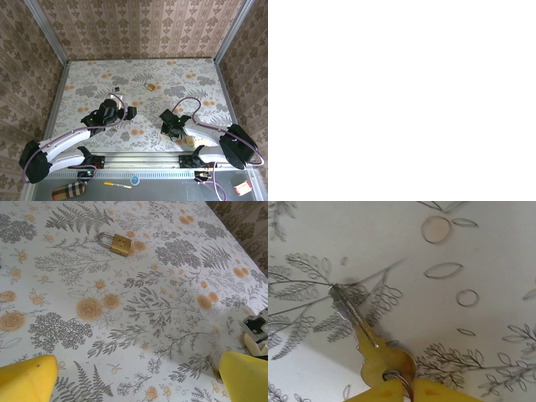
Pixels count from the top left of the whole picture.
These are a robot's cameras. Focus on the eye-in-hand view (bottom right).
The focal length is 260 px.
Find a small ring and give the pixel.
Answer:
[407,389]

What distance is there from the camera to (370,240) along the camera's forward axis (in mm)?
81

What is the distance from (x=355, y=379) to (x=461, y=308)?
0.160 ft

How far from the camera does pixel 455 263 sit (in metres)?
0.08

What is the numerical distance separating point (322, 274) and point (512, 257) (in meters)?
0.06

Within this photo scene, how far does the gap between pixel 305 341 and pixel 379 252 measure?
0.05m

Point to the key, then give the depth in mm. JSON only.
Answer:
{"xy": [380, 360], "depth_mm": 92}

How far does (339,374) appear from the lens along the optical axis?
0.331 feet

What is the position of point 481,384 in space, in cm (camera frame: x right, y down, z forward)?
(2.7, 2.8, 8.8)

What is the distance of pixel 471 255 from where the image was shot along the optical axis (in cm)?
7.6

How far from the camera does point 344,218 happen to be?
81 millimetres

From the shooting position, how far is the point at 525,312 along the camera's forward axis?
7.7cm

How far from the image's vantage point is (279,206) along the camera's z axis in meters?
0.09

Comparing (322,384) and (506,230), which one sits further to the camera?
(322,384)

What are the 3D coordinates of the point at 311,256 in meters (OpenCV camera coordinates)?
(-0.030, -0.015, 0.088)

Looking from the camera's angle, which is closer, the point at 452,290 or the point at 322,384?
the point at 452,290

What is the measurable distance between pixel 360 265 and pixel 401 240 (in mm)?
16

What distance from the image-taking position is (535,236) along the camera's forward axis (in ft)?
0.23
